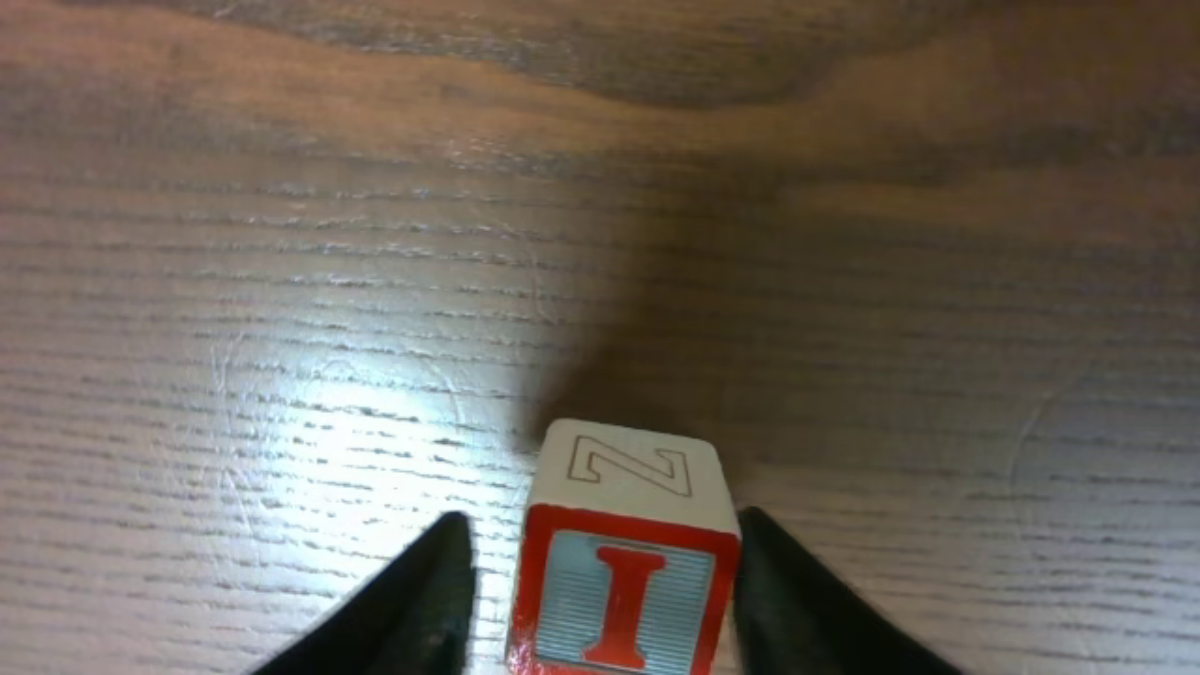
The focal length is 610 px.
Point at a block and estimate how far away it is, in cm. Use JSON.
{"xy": [630, 544], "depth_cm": 8.1}
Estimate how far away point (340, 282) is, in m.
0.105
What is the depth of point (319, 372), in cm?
11.0
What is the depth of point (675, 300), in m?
0.103
